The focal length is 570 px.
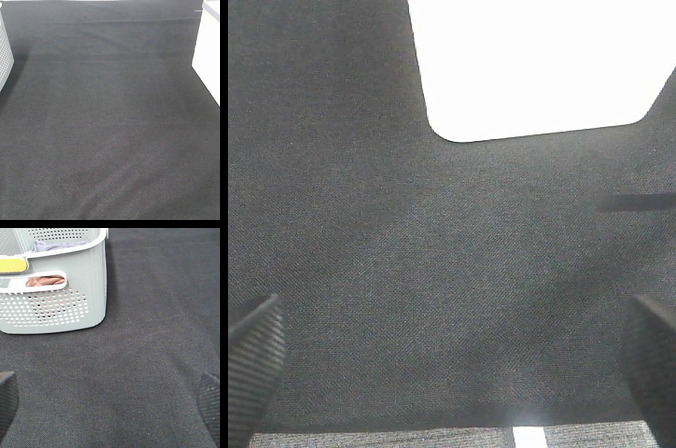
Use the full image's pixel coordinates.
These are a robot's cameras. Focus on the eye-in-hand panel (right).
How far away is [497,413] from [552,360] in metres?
0.04

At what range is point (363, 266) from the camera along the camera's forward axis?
14.11 inches

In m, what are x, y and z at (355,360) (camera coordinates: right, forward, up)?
(-0.055, 0.325, -0.078)

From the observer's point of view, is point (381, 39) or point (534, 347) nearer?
point (534, 347)

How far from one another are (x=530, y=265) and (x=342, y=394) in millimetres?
136

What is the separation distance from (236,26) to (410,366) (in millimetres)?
338

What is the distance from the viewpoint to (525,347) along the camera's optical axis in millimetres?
328

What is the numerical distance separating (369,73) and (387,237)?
0.16 meters

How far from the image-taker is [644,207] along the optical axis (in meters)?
0.38

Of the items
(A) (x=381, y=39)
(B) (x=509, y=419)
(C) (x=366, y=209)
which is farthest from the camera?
(A) (x=381, y=39)

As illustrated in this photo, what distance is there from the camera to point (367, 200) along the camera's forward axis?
0.39 metres

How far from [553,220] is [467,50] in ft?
0.40

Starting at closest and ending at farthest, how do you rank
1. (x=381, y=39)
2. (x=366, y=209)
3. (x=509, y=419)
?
(x=509, y=419), (x=366, y=209), (x=381, y=39)

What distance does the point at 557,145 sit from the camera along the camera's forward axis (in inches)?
16.23

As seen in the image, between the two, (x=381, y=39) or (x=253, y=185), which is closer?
(x=253, y=185)

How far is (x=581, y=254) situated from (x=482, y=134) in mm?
114

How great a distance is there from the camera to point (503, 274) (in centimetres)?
35.5

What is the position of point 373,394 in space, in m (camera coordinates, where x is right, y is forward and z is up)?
(-0.043, 0.314, -0.094)

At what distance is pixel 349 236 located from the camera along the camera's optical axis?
0.37 meters

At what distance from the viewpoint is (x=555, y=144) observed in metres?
0.41

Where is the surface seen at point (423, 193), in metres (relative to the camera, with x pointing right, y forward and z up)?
(-0.020, 0.390, 0.021)

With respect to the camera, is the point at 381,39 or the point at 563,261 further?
the point at 381,39

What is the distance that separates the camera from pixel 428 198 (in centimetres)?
38.8
